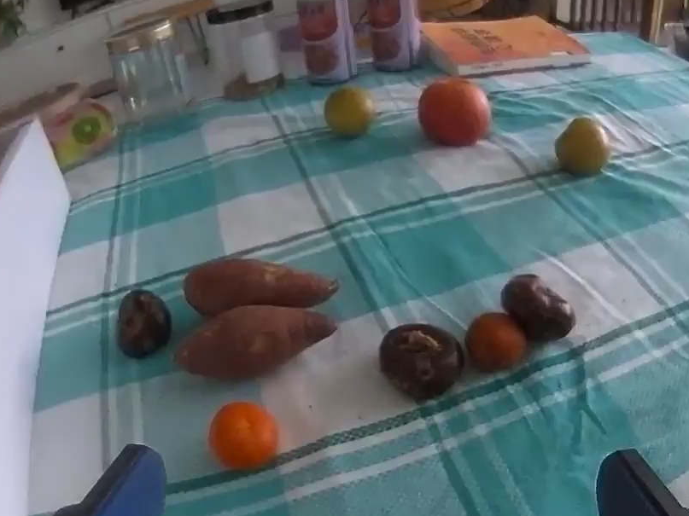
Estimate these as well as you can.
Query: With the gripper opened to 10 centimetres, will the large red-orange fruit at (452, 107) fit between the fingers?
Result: Yes.
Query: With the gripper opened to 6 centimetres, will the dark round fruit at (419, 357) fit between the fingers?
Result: Yes.
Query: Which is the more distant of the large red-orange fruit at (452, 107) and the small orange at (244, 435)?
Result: The large red-orange fruit.
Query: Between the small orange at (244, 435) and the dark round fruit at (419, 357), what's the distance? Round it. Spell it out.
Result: Ten centimetres.
